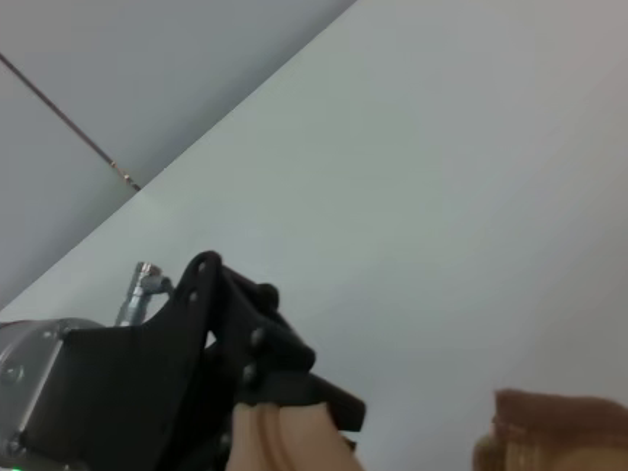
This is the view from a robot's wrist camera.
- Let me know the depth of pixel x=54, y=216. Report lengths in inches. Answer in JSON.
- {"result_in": 29.5}
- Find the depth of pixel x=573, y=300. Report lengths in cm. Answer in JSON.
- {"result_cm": 46.3}
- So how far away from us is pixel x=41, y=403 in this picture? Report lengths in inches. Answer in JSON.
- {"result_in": 10.7}
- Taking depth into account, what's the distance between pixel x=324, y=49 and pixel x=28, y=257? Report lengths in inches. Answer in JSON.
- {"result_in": 12.3}
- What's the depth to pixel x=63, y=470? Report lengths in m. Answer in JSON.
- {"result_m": 0.267}
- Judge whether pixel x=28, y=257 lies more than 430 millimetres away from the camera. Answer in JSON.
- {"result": true}
